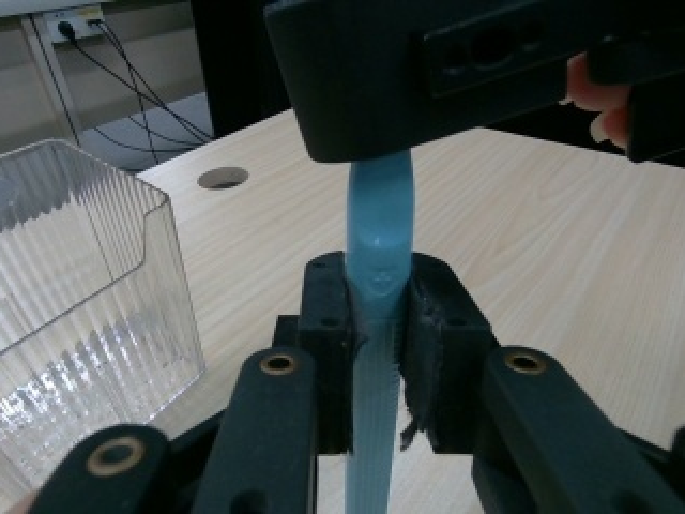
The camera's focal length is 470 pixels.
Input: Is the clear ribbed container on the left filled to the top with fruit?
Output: No, there is no fruit in the clear container.
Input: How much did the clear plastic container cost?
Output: Can't tell from the photo.
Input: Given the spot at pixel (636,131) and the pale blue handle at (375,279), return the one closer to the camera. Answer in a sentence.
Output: Of the spot at pixel (636,131) and the pale blue handle at (375,279), nearest the camera position is the pale blue handle at (375,279).
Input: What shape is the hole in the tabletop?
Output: The hole in the tabletop is round.
